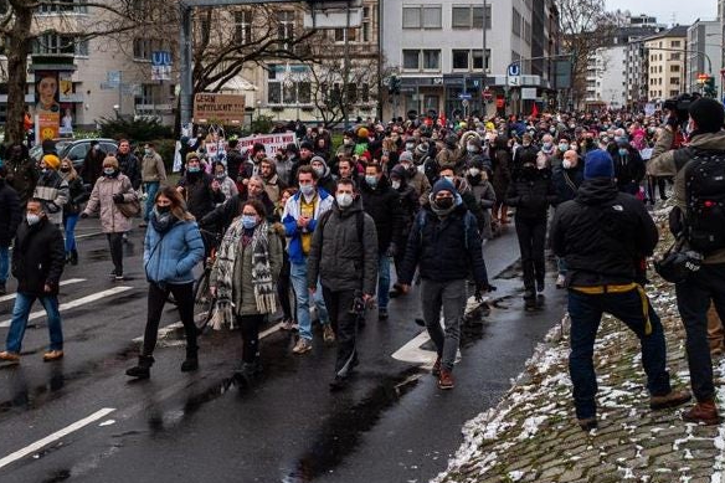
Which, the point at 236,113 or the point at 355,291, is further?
the point at 236,113

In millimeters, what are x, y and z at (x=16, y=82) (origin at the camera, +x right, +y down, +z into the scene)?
(-9842, -4524, 31174)

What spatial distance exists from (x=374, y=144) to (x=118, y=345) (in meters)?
13.7

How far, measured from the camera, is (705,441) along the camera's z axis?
676 cm

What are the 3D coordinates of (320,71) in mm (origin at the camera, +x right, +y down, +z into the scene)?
(-2491, -10186, 65570)

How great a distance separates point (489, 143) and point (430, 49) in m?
55.5

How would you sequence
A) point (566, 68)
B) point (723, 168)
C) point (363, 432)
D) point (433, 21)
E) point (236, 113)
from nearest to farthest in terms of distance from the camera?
point (723, 168), point (363, 432), point (236, 113), point (566, 68), point (433, 21)

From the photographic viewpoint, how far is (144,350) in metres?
10.3

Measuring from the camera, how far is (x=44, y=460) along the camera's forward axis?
26.0ft

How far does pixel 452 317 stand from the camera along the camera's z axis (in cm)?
977

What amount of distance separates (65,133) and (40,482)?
1186 inches

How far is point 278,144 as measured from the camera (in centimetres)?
2526

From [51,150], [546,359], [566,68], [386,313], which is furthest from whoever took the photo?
[566,68]

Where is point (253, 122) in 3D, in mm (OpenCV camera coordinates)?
(-5171, -5674, 52182)

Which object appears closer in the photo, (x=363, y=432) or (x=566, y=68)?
(x=363, y=432)

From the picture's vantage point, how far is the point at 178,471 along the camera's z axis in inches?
301

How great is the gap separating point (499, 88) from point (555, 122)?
37831 millimetres

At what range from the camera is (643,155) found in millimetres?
24630

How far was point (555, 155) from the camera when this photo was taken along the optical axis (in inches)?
654

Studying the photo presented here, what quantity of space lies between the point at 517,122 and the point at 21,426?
3126 centimetres

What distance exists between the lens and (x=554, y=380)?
372 inches

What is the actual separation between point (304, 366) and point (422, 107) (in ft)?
226

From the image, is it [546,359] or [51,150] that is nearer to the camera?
[546,359]
